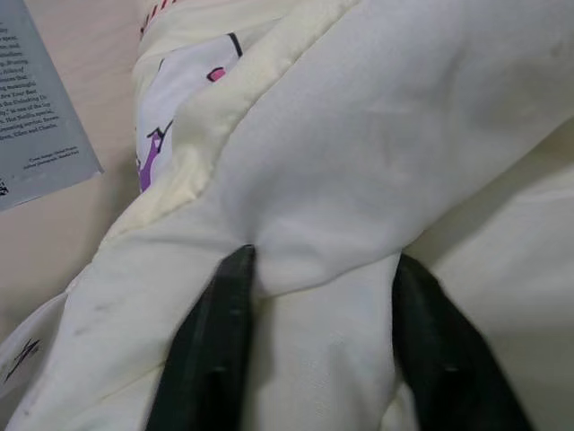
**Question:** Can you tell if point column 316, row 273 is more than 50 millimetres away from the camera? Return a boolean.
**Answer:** true

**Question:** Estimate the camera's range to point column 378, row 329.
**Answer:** 86 millimetres

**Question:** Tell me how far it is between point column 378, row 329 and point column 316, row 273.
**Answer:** 20 millimetres

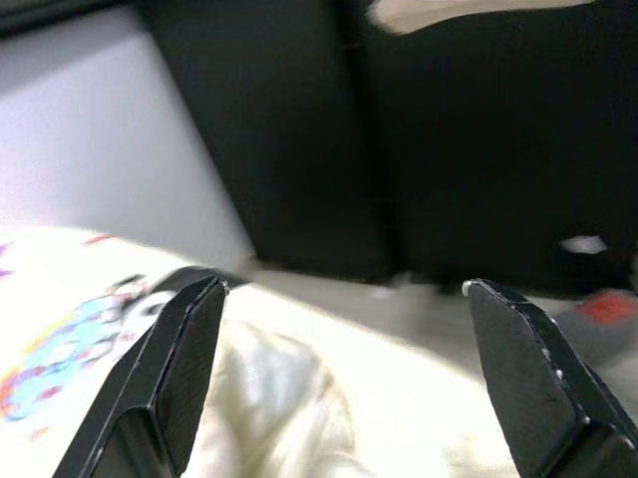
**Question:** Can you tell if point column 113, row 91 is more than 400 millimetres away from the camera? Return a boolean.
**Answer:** true

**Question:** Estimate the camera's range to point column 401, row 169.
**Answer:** 857 millimetres

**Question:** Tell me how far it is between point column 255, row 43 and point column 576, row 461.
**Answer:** 892 millimetres

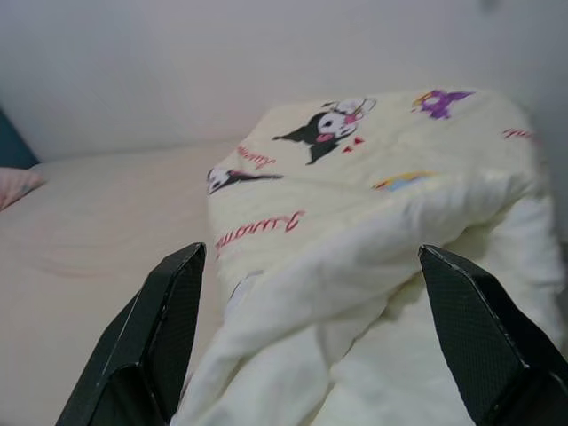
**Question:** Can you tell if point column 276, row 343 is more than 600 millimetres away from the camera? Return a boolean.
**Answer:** false

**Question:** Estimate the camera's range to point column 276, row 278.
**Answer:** 312 millimetres

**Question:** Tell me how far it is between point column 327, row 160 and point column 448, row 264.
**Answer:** 673 millimetres

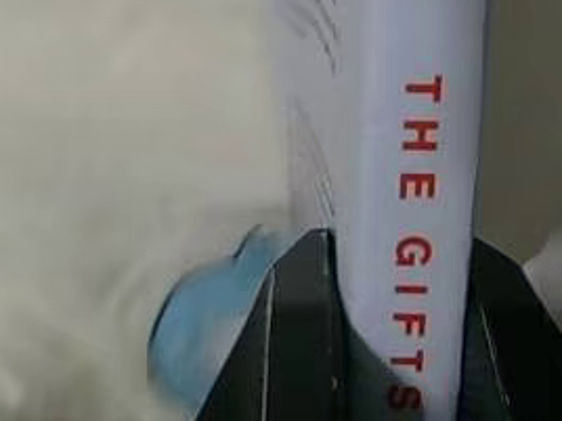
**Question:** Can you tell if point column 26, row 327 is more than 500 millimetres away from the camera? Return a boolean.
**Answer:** false

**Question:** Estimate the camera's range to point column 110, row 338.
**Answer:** 271 millimetres

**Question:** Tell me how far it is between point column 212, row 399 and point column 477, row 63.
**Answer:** 37 millimetres

